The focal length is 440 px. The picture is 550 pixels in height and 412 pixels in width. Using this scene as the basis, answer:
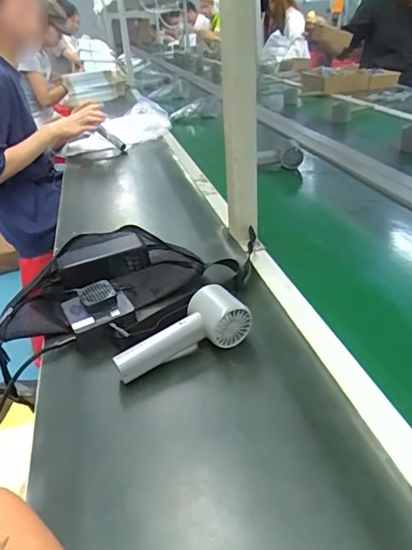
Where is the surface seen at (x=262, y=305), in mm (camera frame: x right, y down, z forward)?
(73, 39, 574)

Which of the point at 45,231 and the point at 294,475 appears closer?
the point at 294,475

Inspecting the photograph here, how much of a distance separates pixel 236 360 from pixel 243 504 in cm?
17.0

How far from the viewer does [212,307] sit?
50.7 cm

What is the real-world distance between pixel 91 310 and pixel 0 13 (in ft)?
3.74

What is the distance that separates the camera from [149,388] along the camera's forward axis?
0.48m

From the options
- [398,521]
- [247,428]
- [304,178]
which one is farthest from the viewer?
[304,178]

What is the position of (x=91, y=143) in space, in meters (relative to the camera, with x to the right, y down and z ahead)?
(-0.370, -0.423, 1.424)

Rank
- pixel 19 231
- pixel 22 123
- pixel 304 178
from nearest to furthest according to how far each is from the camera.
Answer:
1. pixel 304 178
2. pixel 22 123
3. pixel 19 231

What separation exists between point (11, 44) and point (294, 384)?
1.32 meters

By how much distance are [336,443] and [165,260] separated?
364mm

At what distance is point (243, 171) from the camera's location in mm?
686

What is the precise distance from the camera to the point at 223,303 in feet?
1.67

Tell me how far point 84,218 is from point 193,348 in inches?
28.91

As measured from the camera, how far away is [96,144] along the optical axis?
4.675ft

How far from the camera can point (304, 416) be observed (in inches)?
16.43

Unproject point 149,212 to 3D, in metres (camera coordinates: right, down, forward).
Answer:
(-0.131, -0.145, 1.033)

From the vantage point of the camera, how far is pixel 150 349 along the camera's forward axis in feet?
1.59

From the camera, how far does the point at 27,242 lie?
1.38 meters

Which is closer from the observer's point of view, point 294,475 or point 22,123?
point 294,475

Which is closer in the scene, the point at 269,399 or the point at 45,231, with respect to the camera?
the point at 269,399

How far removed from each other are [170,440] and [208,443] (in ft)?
0.13

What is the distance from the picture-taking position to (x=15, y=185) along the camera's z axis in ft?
4.28
